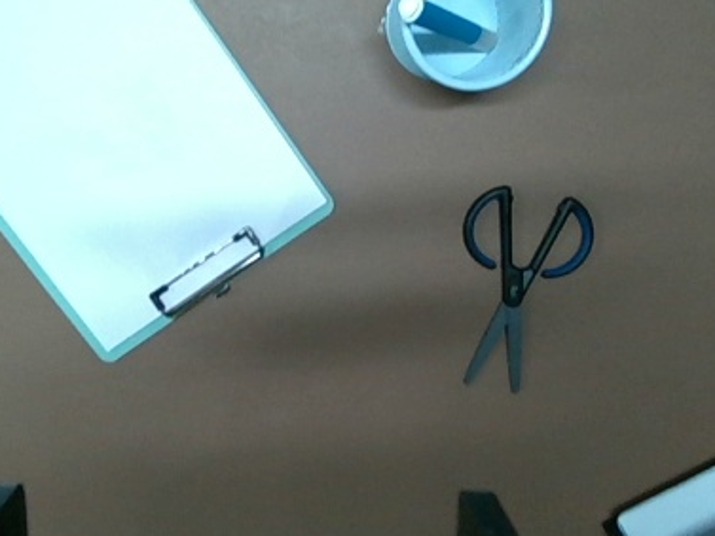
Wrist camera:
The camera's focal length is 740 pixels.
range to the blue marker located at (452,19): 456 mm
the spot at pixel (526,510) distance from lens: 623 mm
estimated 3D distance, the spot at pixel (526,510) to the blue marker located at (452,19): 399 mm
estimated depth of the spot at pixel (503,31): 512 mm
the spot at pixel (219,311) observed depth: 567 mm
